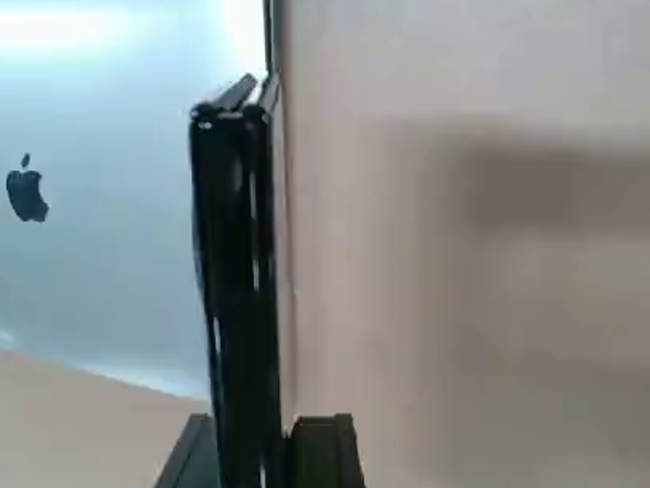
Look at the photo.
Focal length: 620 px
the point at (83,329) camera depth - 13.2 inches
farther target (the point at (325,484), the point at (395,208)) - the point at (395,208)
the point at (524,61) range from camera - 8.6 inches
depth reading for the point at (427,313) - 10.1 inches
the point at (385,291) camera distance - 10.4 inches
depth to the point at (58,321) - 13.5 inches
